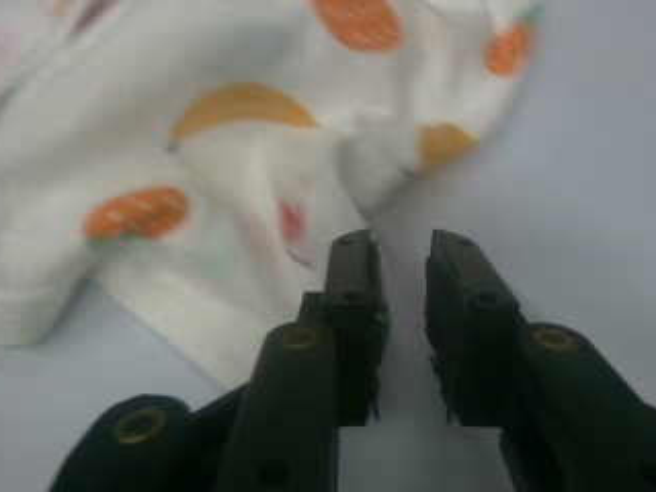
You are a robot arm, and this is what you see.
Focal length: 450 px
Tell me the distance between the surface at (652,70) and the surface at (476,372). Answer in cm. It's about 14.7 centimeters.
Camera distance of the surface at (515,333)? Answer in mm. That's 72 millimeters.
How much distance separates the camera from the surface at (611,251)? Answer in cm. That's 12.8 centimeters.
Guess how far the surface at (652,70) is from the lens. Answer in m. The depth is 0.152 meters.
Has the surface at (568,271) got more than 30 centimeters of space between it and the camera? No.
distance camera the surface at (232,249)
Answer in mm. 116 millimeters.
